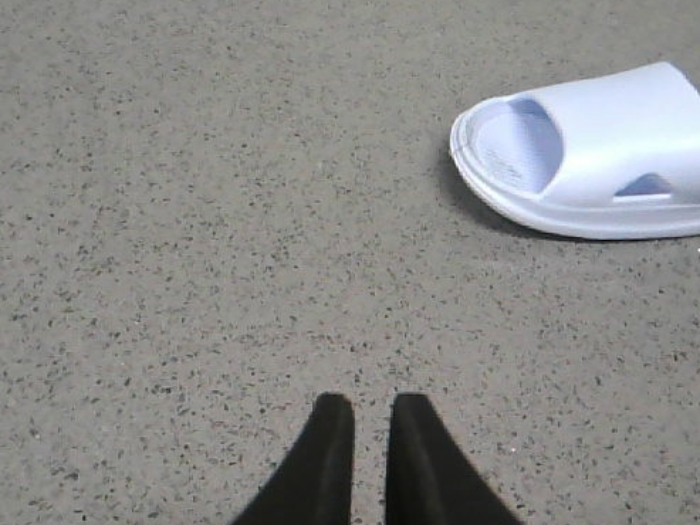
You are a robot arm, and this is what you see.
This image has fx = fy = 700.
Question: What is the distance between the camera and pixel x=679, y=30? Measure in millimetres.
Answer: roughly 510 millimetres

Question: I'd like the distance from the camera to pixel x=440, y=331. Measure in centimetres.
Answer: roughly 30.7 centimetres

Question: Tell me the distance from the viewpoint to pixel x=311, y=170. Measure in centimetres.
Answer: roughly 36.0 centimetres

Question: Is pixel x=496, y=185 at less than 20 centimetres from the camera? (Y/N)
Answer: N

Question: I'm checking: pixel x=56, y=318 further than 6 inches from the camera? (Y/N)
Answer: Y

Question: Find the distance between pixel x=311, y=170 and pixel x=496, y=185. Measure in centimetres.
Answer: roughly 9.5 centimetres

